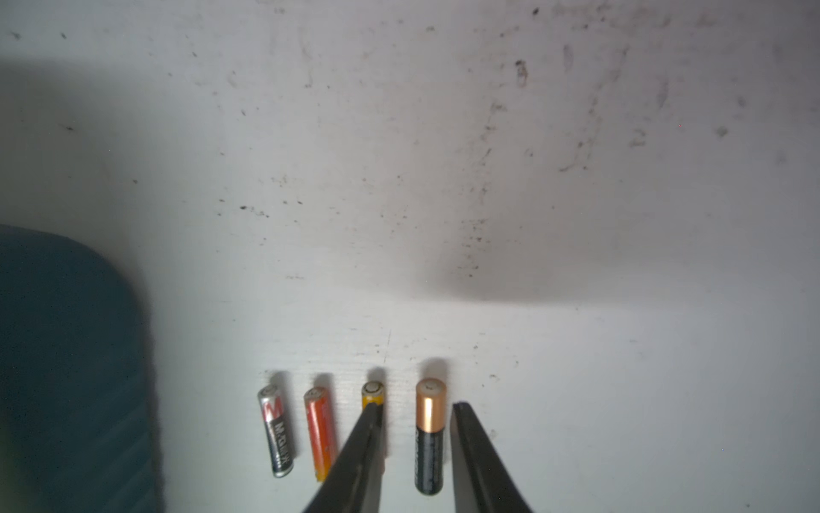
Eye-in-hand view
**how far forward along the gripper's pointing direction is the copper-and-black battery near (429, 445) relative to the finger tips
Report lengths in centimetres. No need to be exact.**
2

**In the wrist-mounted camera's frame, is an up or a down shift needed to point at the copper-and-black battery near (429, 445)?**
down

